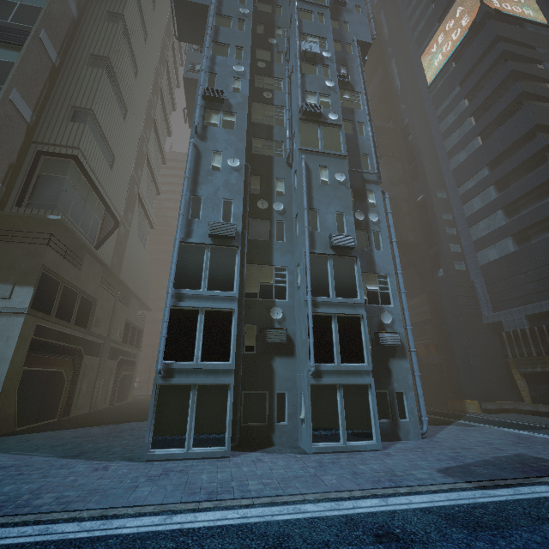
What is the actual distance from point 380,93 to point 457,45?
1125cm

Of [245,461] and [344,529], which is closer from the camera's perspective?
[344,529]

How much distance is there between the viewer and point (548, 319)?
840 inches

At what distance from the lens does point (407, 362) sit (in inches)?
557

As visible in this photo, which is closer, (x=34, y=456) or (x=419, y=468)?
(x=419, y=468)

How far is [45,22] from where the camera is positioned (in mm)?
19453

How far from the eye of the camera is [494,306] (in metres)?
25.8

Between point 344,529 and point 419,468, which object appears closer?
point 344,529

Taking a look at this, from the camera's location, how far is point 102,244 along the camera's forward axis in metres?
24.1

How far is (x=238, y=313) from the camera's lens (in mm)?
13422

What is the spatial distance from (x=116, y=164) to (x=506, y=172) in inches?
1433

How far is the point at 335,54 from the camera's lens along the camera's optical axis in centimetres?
2223

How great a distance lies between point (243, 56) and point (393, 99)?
101 ft

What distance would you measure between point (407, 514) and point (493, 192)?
30.9 meters

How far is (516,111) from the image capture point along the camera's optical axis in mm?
25641

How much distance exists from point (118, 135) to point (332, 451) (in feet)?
99.3

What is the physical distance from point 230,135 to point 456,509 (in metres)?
17.2

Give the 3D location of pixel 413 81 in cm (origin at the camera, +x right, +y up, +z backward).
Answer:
(1916, 2676, -3797)

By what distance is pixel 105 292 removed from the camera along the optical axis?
2498 centimetres

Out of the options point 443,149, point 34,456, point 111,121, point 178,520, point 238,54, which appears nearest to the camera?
point 178,520

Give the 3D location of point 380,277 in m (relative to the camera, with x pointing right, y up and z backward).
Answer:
(6.11, -0.17, -15.82)

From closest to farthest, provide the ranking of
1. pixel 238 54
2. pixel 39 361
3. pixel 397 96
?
pixel 39 361 → pixel 238 54 → pixel 397 96

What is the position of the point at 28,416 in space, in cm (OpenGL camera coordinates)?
(-1435, -829, -1603)
